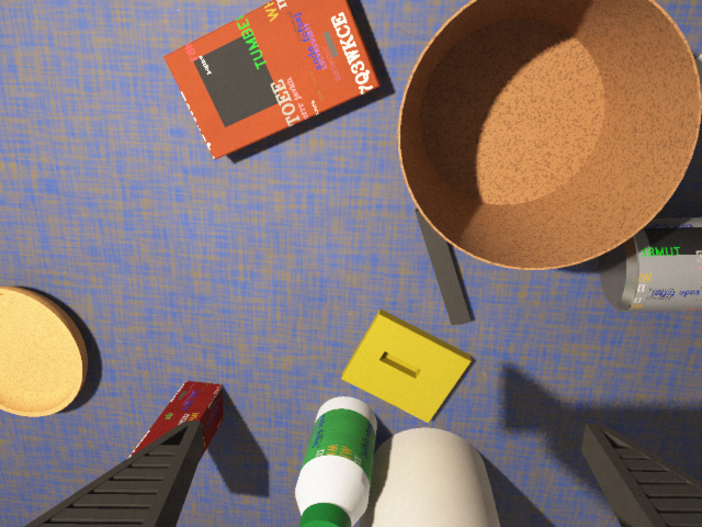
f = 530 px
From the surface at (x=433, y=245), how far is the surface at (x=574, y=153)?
9.8 centimeters
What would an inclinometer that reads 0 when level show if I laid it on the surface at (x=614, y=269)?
90°
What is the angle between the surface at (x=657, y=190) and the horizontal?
89°
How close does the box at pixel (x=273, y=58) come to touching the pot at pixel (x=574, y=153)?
2.1 centimeters
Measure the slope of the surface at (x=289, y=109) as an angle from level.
0°
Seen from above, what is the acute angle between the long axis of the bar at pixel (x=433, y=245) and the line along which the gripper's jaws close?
70°
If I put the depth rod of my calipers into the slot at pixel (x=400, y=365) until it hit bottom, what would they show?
0.8 centimeters
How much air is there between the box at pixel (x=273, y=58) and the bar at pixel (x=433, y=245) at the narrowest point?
7.7 centimeters
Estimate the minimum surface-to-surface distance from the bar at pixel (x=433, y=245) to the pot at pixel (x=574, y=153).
1.3 centimeters
